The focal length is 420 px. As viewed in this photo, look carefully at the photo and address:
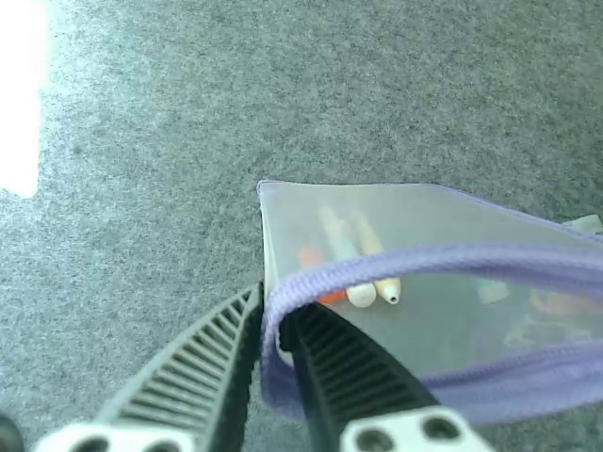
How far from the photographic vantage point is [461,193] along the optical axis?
1.054 ft

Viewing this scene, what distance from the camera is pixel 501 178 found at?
1.079 feet

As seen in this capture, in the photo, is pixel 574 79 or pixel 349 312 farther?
pixel 574 79

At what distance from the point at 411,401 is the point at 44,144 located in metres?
0.30

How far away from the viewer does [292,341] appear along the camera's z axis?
0.380 ft

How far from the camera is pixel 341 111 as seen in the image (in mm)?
329

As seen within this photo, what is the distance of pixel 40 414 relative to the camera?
250mm

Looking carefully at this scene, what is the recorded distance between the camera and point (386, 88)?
34.0 centimetres

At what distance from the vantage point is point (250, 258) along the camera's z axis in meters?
0.29

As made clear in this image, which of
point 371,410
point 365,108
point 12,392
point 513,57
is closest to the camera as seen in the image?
point 371,410

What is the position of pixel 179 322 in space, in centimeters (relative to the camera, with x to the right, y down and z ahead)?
(-7.7, 6.2, 27.3)

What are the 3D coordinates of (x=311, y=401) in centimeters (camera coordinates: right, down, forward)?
(0.3, 3.9, 9.4)

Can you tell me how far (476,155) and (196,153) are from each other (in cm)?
21.3

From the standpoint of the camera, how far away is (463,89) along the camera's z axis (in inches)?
13.68

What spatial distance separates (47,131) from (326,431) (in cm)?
30.3

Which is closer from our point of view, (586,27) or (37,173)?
(37,173)

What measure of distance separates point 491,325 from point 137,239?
237 mm

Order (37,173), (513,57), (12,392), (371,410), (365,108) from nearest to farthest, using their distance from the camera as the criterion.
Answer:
1. (371,410)
2. (12,392)
3. (37,173)
4. (365,108)
5. (513,57)

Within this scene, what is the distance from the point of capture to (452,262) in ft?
0.34

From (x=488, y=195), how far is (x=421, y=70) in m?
0.12

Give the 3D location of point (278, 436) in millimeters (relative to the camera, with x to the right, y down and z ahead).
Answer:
(-13, 126, 257)

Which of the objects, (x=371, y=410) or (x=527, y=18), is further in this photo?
(x=527, y=18)

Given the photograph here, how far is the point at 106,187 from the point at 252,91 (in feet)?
0.42
